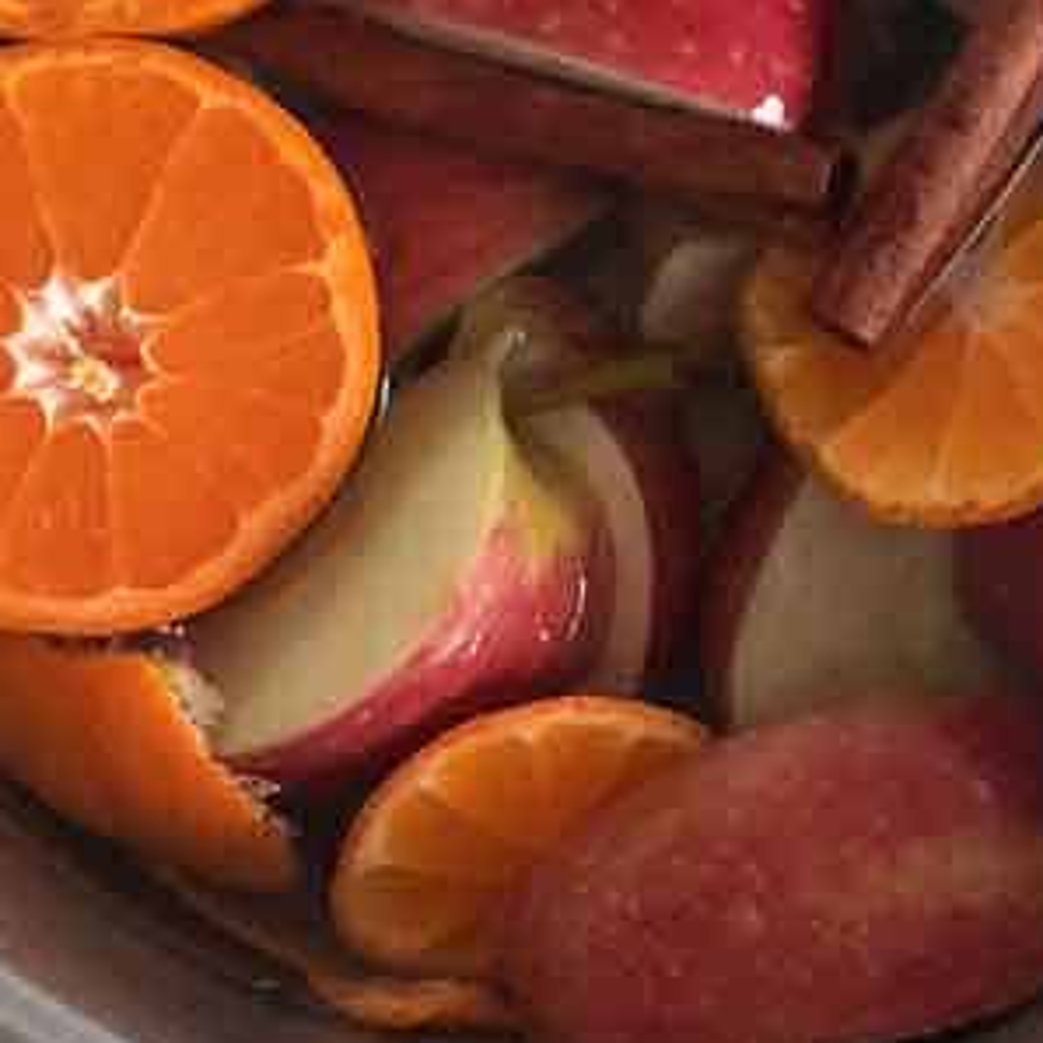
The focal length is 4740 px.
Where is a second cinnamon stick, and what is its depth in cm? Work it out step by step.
Location: (533, 113)
Opposite edges: (218, 36), (834, 190)
Size in the image = √((834 − 218)² + (190 − 36)²) = 635 px
True size ≈ 5.8 cm
Distance from the camera = focal length × true size / size in the image = 4740 × 5.8 / 635 = 43.3 cm
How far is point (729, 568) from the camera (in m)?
0.43
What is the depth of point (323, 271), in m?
0.42
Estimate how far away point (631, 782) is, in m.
0.42
